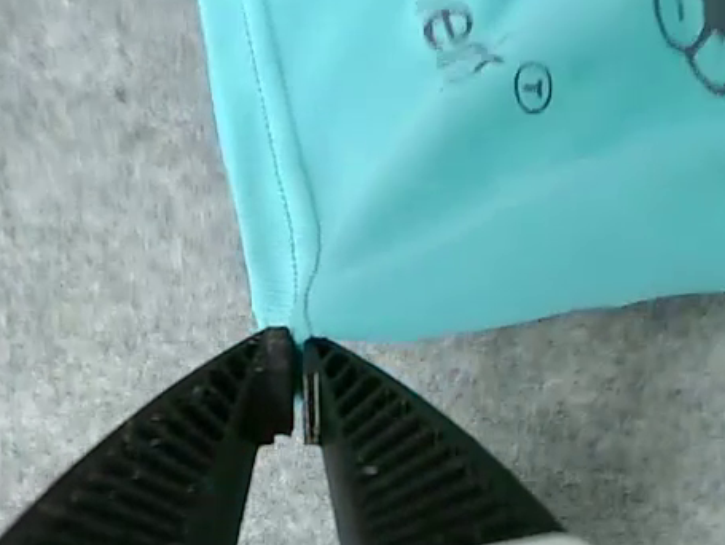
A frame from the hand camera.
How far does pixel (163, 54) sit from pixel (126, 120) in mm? 23
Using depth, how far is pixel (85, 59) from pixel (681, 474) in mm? 244
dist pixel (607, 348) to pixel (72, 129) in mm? 189
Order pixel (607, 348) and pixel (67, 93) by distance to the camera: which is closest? pixel (67, 93)
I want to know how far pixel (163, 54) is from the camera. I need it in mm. 216
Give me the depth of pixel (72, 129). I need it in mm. 220
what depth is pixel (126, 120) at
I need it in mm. 220
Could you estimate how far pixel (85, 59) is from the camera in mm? 215
